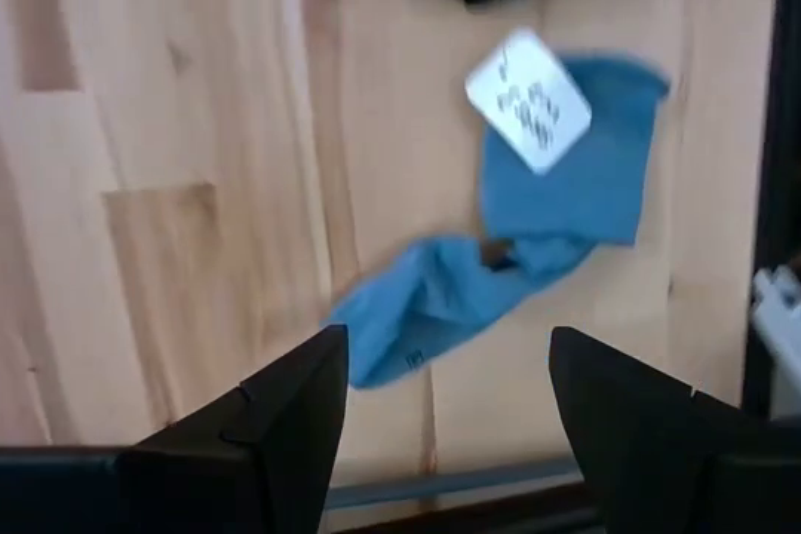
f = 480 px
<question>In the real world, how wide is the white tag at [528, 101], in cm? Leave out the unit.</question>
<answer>5.5</answer>
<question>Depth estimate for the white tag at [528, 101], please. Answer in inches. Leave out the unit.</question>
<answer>8.3</answer>
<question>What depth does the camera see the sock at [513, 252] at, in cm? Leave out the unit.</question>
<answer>23.1</answer>
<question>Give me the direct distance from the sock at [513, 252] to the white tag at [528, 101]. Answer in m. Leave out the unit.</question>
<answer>0.069</answer>
